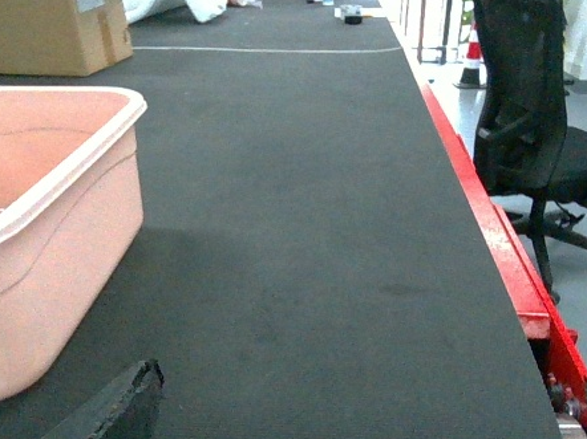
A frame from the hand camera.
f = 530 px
Distance of the black office chair at (541, 124) from the lens? 1582 mm
Distance of the box at (11, 284) from the lens? 339 mm
Distance of pixel (59, 122) from the lens? 569 mm
Distance of pixel (506, 74) from the lens? 1690 mm
Distance of pixel (80, 3) from the lens? 1217 mm
Distance of pixel (20, 297) from the lens? 351 mm
